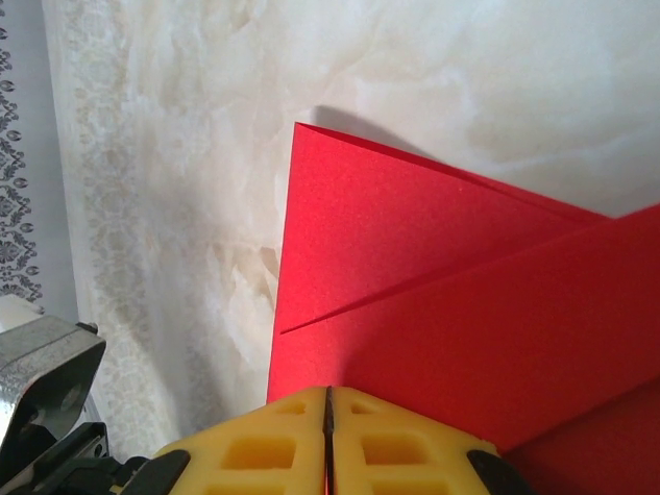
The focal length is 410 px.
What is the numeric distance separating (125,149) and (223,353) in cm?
15.2

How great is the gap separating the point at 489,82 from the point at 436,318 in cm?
3.9

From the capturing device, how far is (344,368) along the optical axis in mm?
90

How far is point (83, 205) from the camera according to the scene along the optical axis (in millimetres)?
392

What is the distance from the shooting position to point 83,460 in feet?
0.54

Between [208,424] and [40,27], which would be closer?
[208,424]

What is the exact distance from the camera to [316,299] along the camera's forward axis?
9.6cm

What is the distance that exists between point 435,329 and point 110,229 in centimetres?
30.0

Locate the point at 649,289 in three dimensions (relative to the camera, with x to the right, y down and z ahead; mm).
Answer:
(37, 5, 48)

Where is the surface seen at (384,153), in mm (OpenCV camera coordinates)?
(10, -18, 77)

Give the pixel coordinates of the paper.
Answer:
(413,269)

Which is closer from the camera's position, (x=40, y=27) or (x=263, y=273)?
(x=263, y=273)

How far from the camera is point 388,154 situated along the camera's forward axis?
77 mm

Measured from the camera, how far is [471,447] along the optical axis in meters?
0.06

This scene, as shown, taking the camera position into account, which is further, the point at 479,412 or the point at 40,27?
the point at 40,27

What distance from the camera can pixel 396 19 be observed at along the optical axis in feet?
0.25

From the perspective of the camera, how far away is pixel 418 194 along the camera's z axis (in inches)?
2.81

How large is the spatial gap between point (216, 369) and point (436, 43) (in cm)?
14.4
